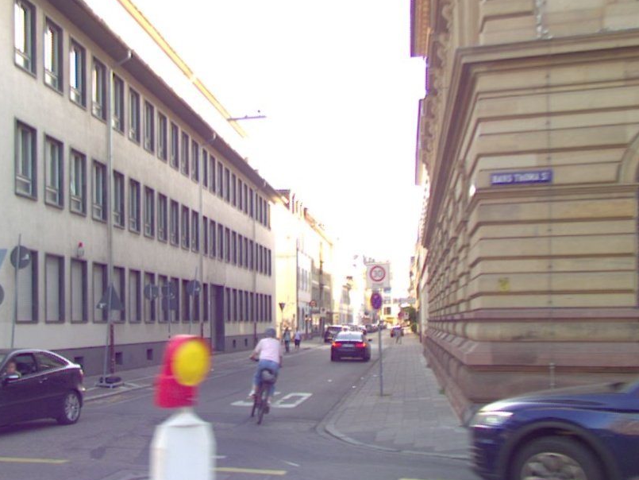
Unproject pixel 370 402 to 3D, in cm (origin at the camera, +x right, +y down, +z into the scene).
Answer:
(103, 331, 1674)

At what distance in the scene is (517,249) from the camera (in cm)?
1301

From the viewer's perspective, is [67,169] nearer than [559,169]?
No

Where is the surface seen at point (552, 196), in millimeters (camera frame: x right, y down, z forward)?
(3496, -603, 12989)

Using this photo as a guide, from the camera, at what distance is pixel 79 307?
82.8ft

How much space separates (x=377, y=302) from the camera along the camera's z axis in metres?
19.2

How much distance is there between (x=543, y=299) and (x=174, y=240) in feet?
84.3

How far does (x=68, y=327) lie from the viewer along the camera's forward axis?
2394 centimetres

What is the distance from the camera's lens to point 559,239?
12.9m

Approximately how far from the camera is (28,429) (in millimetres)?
12178

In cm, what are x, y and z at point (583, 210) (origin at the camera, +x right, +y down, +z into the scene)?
(393, -38, 1289)

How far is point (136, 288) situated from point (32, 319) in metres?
9.11

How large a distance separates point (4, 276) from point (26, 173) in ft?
11.4

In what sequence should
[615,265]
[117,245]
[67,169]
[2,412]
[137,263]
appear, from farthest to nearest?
[137,263] > [117,245] > [67,169] > [615,265] > [2,412]

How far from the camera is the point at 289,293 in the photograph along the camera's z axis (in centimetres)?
7572

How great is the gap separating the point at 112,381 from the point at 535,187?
1370 cm

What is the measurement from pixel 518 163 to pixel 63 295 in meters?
15.5

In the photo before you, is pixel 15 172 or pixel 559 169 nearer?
pixel 559 169

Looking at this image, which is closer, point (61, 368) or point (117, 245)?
point (61, 368)

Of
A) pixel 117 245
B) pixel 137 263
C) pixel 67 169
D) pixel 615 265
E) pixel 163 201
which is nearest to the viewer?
pixel 615 265

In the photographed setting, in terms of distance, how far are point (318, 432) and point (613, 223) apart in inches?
213

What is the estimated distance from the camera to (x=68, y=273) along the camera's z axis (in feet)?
79.3

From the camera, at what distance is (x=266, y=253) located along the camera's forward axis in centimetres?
6087
